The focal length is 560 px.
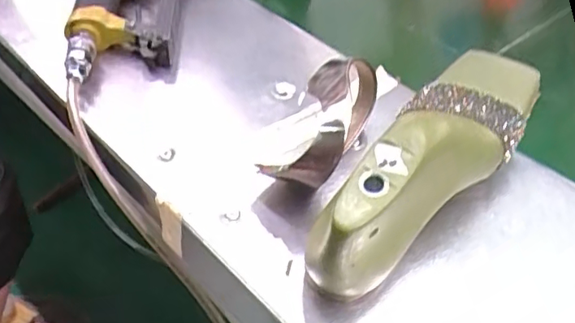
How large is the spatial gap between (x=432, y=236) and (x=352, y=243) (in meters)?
0.112

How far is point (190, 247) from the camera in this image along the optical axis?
1.316 feet

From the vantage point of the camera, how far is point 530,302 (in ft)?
1.249

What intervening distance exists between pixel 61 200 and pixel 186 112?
32.38 inches

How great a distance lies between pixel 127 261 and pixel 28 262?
0.806ft

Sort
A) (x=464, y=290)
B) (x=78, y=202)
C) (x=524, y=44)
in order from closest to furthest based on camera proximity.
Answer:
(x=464, y=290) < (x=524, y=44) < (x=78, y=202)

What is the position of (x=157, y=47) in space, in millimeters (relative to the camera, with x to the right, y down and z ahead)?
(-119, -104, 514)

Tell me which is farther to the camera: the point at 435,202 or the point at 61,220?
the point at 61,220

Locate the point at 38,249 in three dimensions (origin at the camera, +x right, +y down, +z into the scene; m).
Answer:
(-0.592, 0.209, 1.336)

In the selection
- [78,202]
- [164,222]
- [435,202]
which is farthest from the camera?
[78,202]

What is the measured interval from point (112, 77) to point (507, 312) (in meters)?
0.387

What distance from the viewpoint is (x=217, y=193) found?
0.654m

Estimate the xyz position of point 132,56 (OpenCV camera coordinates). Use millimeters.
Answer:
(-145, -98, 525)

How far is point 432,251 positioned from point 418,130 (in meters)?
0.102

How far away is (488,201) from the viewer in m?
0.422

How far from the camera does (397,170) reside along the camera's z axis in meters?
0.302

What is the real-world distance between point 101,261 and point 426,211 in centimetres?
114.3

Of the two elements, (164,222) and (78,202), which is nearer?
(164,222)

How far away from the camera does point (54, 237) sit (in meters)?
1.311

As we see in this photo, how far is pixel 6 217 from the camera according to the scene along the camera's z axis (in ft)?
2.355

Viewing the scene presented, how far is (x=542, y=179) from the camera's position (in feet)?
1.418

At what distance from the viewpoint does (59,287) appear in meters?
1.362

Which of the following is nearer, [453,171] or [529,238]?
[453,171]
